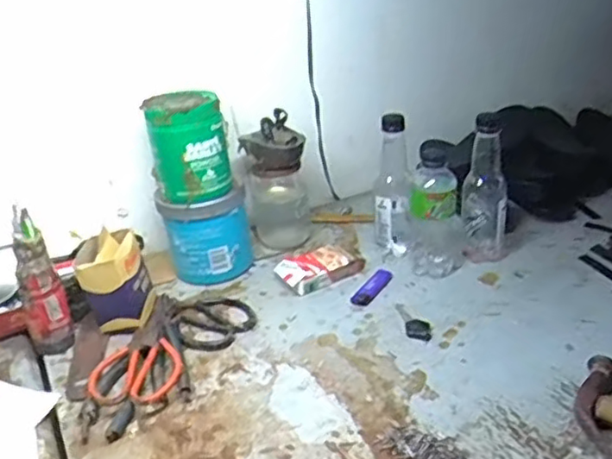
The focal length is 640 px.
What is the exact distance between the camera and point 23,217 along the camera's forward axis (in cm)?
70.9

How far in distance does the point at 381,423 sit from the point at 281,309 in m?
0.23

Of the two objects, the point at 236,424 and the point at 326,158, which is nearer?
the point at 236,424

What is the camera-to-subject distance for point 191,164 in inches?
31.43

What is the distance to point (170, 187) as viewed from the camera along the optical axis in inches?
32.18

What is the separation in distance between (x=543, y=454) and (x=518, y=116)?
58.9 cm

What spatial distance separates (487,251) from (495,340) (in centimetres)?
17.7

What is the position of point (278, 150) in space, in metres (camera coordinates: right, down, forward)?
(-0.037, -0.106, 0.863)

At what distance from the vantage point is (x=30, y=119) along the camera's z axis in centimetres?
81.3

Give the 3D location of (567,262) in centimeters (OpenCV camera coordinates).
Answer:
(34.1, 4.3, 83.7)

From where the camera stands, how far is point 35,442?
65.1 centimetres

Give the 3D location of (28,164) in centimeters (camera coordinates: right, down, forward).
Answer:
(-36.4, -8.6, 84.0)

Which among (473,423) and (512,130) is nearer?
(473,423)

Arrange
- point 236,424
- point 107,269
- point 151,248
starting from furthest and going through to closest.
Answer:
point 151,248
point 107,269
point 236,424

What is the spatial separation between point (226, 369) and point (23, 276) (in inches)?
9.97

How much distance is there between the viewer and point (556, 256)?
0.86 metres

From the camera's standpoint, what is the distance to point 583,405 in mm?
607

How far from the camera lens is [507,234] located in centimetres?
88.0

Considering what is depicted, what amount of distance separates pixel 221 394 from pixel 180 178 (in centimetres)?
27.8

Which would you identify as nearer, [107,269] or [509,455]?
[509,455]

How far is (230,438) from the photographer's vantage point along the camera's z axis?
0.63 metres

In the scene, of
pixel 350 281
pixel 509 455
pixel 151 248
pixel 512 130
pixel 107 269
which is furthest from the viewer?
pixel 512 130

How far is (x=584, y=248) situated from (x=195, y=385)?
21.18 inches
